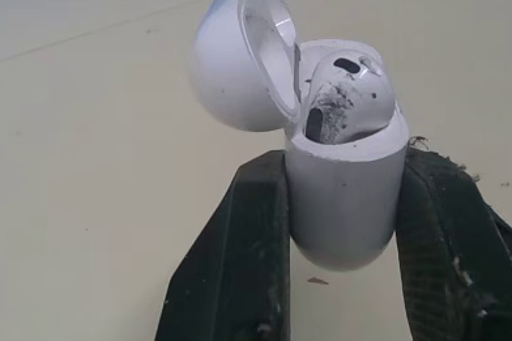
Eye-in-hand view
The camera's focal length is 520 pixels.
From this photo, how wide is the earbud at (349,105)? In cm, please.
1.3 cm.
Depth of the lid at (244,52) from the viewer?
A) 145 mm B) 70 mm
B)
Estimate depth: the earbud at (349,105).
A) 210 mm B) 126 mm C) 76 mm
C)
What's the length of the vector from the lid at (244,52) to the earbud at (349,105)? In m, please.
0.017 m.
